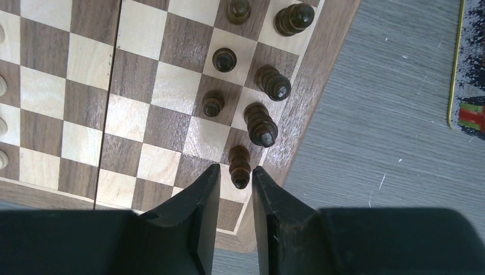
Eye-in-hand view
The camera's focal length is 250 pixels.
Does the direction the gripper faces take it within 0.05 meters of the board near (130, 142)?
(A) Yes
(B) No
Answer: B
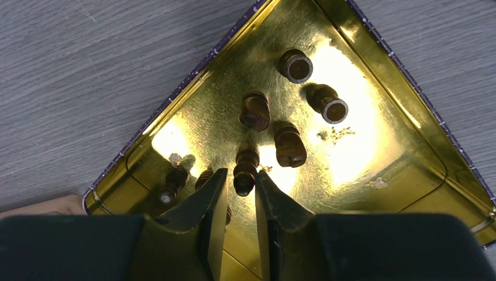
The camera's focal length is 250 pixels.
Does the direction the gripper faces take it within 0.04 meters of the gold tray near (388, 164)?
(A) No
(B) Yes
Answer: A
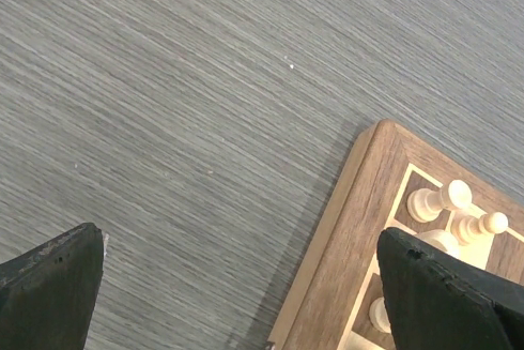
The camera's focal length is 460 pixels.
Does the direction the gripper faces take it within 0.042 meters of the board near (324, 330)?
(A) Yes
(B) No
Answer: B
